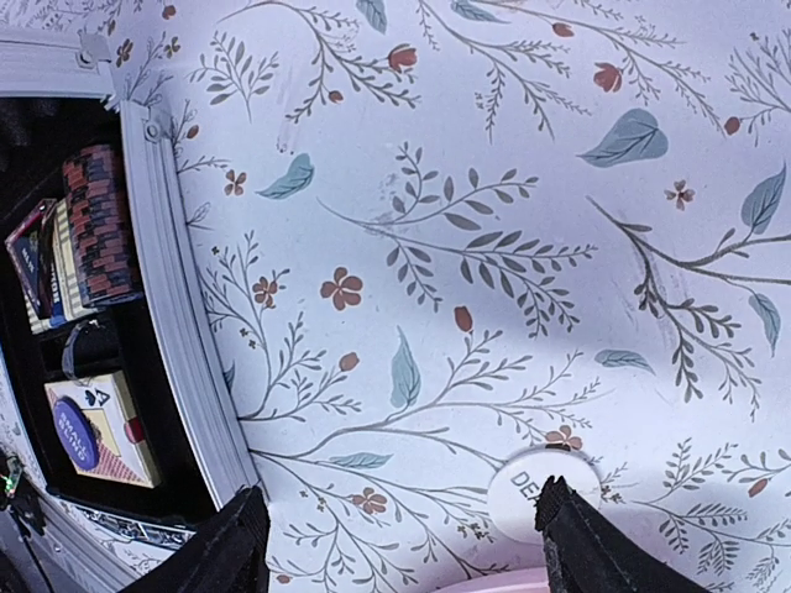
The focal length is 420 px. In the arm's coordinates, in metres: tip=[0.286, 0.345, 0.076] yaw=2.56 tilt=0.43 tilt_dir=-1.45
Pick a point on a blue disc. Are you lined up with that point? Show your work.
Blue disc: pixel (78, 439)
Spot straight below the gripper: (451, 408)
Gap right in the image: about -0.211 m
Gap up in the image: about -0.039 m
Image right, in the arm's axes = (cos(yaw), sin(yaw)) = (cos(2.56), sin(2.56)) = (-0.836, 0.549)
Image up, in the arm's axes = (-sin(yaw), cos(yaw)) = (-0.549, -0.836)
Move = gap right * image right + gap up * image up = -0.211 * (-0.836, 0.549) + (-0.039) * (-0.549, -0.836) = (0.198, -0.083) m
Target = tip + move = (0.286, 0.345) + (0.198, -0.083) = (0.484, 0.262) m
Distance to move = sqrt(0.198^2 + (-0.083)^2) = 0.215 m
Lined up (within 0.02 m)? 0.215 >= 0.02, so no
